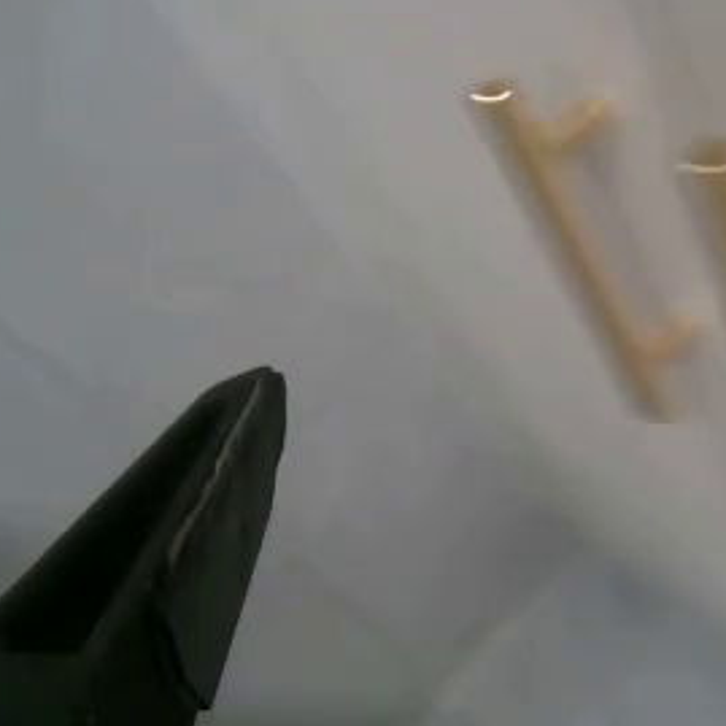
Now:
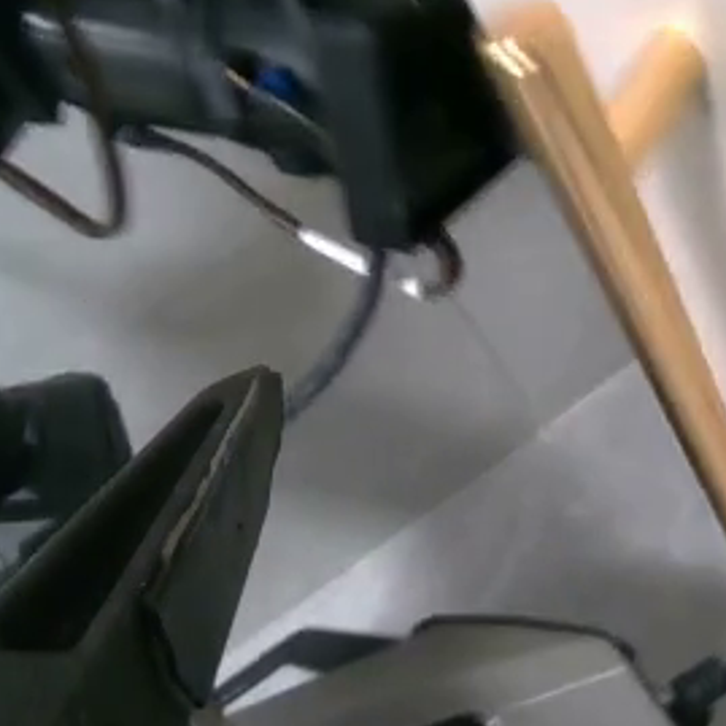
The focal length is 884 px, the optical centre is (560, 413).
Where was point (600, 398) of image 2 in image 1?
[501, 647]
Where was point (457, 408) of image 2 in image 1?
[354, 697]
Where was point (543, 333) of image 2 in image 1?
[428, 604]
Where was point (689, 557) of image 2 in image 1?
out of view
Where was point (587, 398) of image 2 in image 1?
[484, 653]
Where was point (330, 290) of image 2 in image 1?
hidden
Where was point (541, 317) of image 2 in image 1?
[422, 591]
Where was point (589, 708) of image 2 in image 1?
out of view
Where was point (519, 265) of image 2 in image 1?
[390, 551]
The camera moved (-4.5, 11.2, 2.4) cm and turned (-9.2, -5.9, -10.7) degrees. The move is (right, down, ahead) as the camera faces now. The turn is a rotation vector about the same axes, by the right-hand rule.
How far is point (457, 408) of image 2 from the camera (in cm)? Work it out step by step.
Same point in image 1: (354, 697)
Lens distortion: small
With the camera's turn undone = (354, 697) rotated by (9.2, 5.9, 10.7) degrees = (420, 511)
Shift in y = 511 - 408 = 103 px
Pixels from centre = 511 - 413 = 98 px
Depth = (focal length * move down - pixels from centre * move ahead) / shift = (884 * 11.2 - 98 * 2.4) / 103 = (9900.8 - 235.2) / 103 = 9665.6 / 103 = 93.8 cm
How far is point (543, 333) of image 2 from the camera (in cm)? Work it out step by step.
Same point in image 1: (428, 604)
Lens distortion: small
With the camera's turn undone = (428, 604) rotated by (9.2, 5.9, 10.7) degrees = (502, 440)
Shift in y = 440 - 333 = 107 px
Pixels from centre = 440 - 413 = 27 px
Depth = (focal length * move down - pixels from centre * move ahead) / shift = (884 * 11.2 - 27 * 2.4) / 107 = (9900.8 - 64.8) / 107 = 9836 / 107 = 91.9 cm
